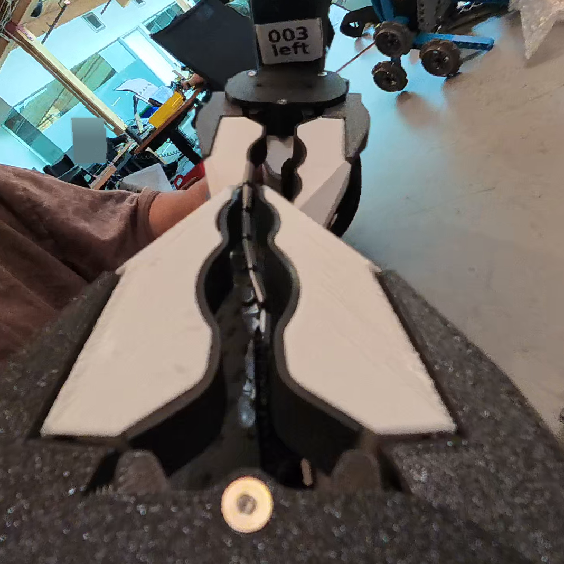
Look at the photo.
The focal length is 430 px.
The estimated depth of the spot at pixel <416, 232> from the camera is 28.8 centimeters.
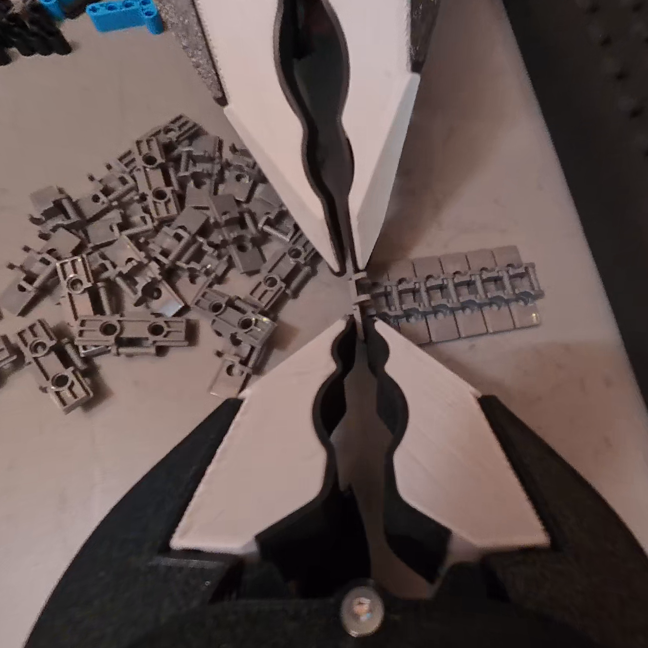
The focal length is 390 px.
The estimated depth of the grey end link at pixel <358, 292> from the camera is 16.3 centimeters.
